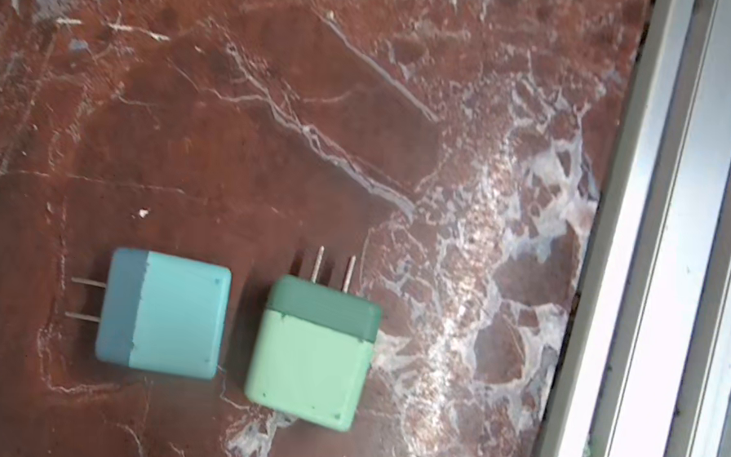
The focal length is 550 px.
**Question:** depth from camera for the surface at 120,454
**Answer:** About 19.5 centimeters

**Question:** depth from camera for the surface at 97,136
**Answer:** About 22.0 centimeters

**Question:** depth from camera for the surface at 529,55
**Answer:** About 27.7 centimeters

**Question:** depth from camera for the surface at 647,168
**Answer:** About 27.6 centimeters

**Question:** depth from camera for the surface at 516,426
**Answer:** About 24.0 centimeters

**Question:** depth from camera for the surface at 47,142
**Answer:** About 21.4 centimeters

